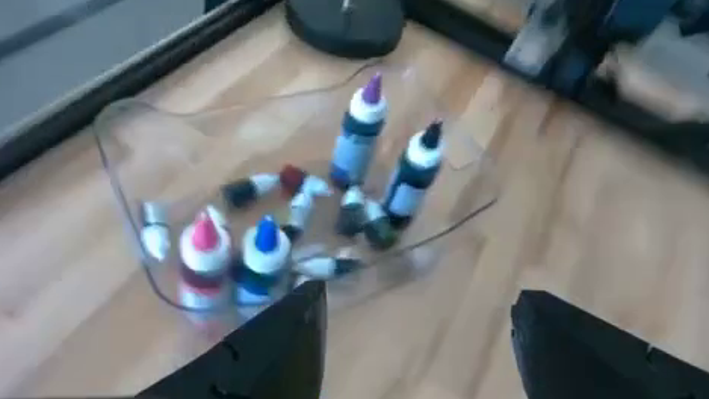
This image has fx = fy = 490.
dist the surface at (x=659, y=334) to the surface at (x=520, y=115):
0.289 meters.
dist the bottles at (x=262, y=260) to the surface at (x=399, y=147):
0.223 meters.
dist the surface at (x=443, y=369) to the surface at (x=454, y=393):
0.020 meters.
